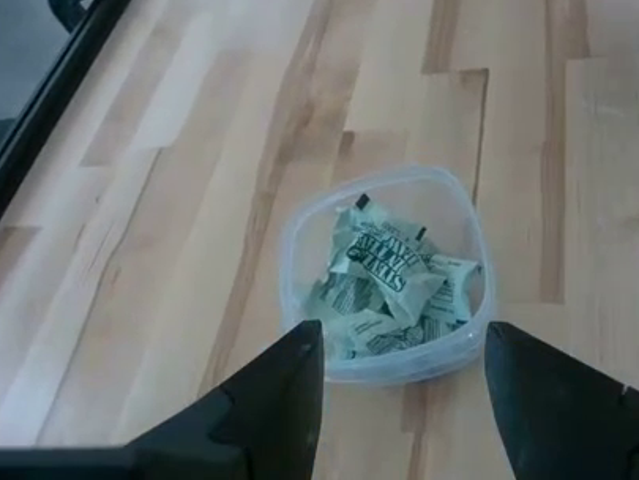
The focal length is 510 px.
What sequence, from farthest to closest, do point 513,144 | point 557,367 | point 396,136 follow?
point 396,136 → point 513,144 → point 557,367

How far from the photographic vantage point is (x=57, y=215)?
386 millimetres

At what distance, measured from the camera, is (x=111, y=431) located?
10.75 inches

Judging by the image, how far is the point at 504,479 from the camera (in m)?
0.19

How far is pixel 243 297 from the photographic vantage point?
11.28 inches

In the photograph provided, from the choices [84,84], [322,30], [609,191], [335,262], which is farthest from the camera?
[84,84]

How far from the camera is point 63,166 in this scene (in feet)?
1.36

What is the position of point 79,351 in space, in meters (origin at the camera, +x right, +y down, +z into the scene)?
(-0.141, 0.066, 0.310)

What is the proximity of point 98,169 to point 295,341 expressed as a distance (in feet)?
1.15

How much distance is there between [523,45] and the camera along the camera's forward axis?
0.31 metres

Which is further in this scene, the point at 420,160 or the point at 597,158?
the point at 420,160

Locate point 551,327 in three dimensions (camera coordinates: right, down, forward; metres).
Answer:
(0.102, 0.038, 0.216)

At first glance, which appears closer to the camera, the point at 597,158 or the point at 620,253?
the point at 620,253

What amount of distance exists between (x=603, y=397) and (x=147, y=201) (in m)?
0.33

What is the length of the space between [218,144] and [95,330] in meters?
0.14

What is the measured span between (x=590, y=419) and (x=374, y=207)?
0.16 metres

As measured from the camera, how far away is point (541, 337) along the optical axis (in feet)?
0.71

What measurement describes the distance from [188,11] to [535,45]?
311mm

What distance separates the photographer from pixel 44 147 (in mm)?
439

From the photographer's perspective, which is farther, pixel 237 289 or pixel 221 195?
pixel 221 195

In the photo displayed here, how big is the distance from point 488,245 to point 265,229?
12.9cm

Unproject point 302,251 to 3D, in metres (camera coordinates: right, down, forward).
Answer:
(-0.009, 0.007, 0.284)

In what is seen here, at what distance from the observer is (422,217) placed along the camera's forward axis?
0.27 meters
